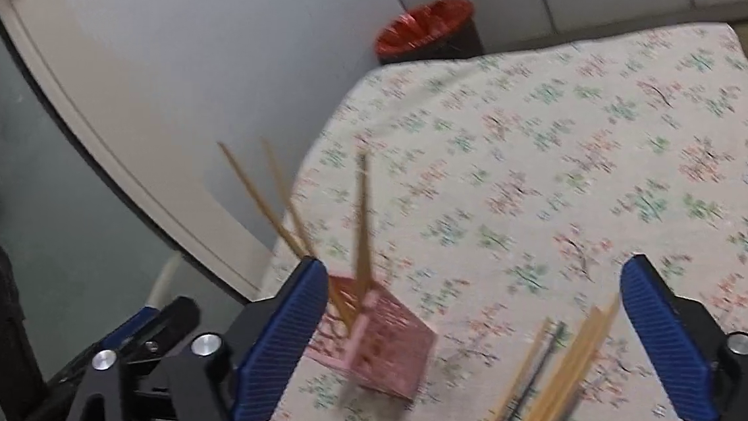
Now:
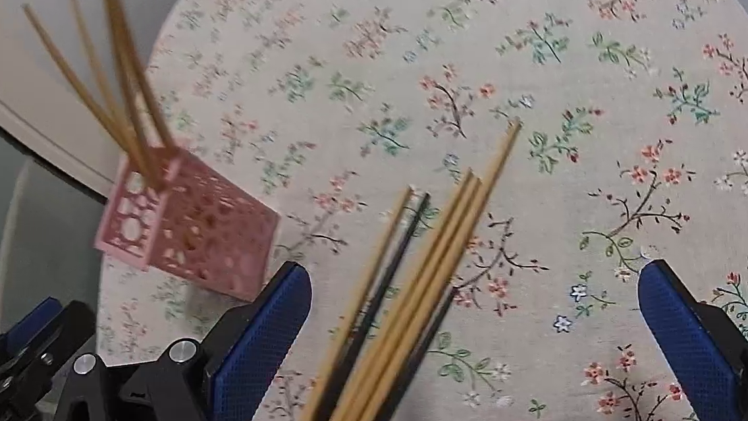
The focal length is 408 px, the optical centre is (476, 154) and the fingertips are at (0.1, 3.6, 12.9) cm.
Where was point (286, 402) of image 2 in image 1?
out of view
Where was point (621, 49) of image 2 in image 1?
[705, 206]
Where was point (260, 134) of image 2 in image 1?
[416, 270]
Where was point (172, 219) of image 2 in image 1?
[365, 335]
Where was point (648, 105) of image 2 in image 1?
[724, 249]
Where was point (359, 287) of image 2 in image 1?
[507, 390]
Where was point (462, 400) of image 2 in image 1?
out of view
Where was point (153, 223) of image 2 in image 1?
[352, 338]
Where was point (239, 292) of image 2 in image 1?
[401, 390]
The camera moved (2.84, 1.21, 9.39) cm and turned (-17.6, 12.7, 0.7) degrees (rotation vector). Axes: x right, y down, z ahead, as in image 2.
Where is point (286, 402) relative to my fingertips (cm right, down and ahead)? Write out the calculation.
Same point in image 1: out of view, so can't triangulate
Depth by eye ~ 19.9 cm
Right of the camera ~ -11.9 cm
Down from the camera ~ 15.6 cm
Offset = (right, down, depth) - fingertips = (-11.9, 15.6, 19.9) - (0.1, 3.6, 12.9) = (-12.0, 12.0, 7.0) cm
Between the fingers? no
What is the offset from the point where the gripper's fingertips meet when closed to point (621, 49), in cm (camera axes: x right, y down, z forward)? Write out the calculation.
Same point in image 1: (705, 206)
Lens distortion: too large to triangulate
Depth by eye ~ 26.1 cm
Right of the camera ~ 10.0 cm
Down from the camera ~ -7.2 cm
Offset = (right, down, depth) - fingertips = (10.0, -7.2, 26.1) - (0.1, 3.6, 12.9) = (9.9, -10.8, 13.2) cm
Between the fingers? no
